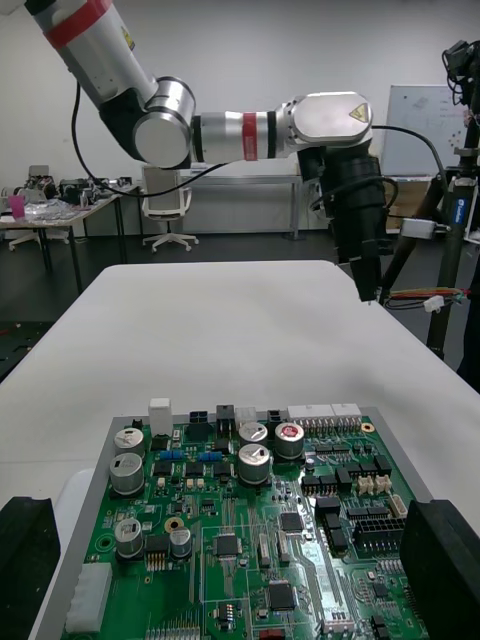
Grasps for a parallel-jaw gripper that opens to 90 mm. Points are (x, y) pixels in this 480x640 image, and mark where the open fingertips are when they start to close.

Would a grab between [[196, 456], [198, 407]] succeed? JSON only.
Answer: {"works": true}

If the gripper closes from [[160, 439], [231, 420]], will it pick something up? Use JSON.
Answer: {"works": false, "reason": "blocked"}

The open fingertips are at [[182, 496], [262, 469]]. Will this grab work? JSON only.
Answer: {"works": false, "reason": "misses"}

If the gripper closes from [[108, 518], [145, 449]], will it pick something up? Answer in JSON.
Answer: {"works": false, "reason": "blocked"}

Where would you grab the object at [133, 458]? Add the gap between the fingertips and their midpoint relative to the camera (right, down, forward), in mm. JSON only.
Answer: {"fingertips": [[75, 480], [183, 482]], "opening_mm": 62, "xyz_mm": [-59, 91, 221]}

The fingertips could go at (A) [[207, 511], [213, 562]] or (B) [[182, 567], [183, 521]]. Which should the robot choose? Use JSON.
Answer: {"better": "B", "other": "misses"}

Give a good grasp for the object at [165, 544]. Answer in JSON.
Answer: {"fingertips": [[117, 581], [165, 515]]}

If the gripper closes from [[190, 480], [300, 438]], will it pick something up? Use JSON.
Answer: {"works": false, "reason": "blocked"}

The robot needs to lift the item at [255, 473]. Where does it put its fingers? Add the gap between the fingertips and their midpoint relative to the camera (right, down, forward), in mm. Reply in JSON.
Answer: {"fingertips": [[231, 435], [282, 482]], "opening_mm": 49, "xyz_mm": [13, 83, 239]}

